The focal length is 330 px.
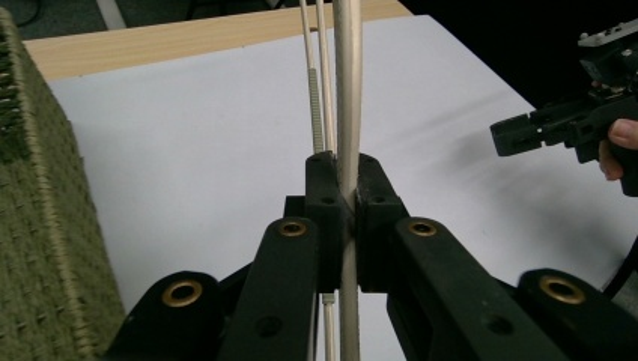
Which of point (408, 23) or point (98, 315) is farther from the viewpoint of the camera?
point (408, 23)

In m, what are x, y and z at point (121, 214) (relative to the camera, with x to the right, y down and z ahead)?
(-0.179, 0.030, 0.293)

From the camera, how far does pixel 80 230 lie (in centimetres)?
20.4

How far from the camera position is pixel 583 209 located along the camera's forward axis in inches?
17.31

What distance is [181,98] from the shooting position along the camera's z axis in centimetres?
38.2

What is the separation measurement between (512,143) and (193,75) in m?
0.37

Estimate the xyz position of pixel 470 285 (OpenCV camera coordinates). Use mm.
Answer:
(28, 19, 60)

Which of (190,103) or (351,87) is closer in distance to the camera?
(351,87)

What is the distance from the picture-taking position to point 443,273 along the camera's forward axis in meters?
0.06

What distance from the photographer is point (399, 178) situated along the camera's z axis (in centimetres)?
39.4

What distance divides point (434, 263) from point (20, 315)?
30.3 cm

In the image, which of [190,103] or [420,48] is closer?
[190,103]

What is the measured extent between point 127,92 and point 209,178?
0.487 feet

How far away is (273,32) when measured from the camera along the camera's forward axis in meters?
0.52

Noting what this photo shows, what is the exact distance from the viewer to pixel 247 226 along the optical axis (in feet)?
1.04

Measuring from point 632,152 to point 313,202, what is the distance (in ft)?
1.18

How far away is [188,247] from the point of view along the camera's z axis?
292 mm

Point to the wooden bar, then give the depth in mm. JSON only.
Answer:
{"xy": [346, 113], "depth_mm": 86}
